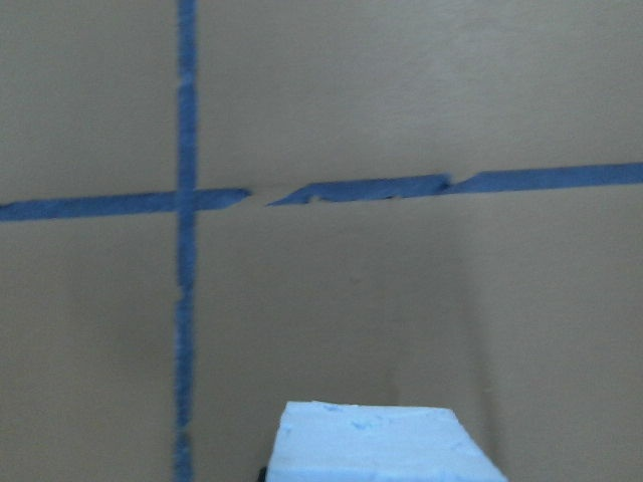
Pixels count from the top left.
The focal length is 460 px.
the point at column 457, row 346 depth value (cm): 21.3
camera depth of the point at column 603, row 405 (cm): 20.8
camera-to-point at column 106, row 247 distance (cm): 22.7
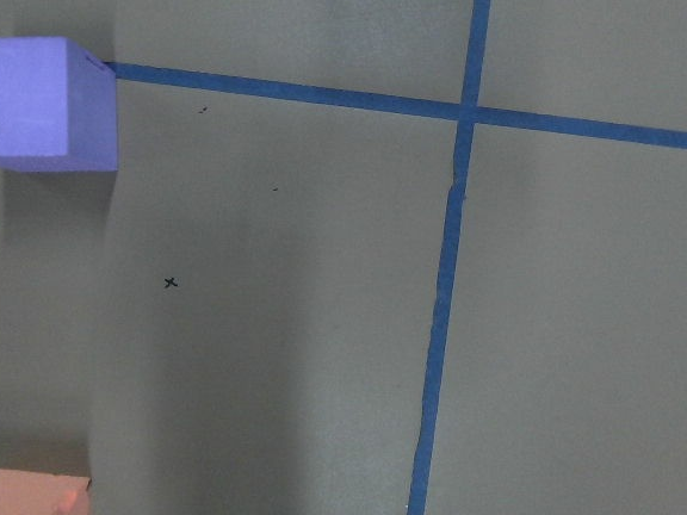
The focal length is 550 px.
the point at column 143, row 6 depth value (cm): 33.1
camera depth of the point at column 241, row 29 (cm): 33.1
camera-to-point at column 56, row 470 distance (cm): 34.0
